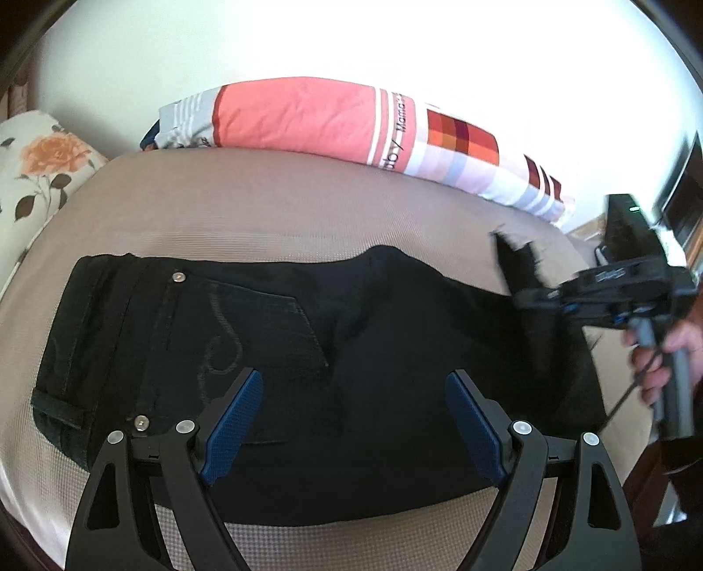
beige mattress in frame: yes
